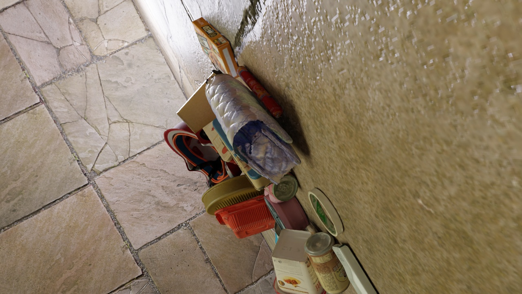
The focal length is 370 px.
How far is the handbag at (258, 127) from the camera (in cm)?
60.1
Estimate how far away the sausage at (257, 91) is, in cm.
60.4
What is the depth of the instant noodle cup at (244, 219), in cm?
100.8
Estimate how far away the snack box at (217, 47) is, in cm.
73.2
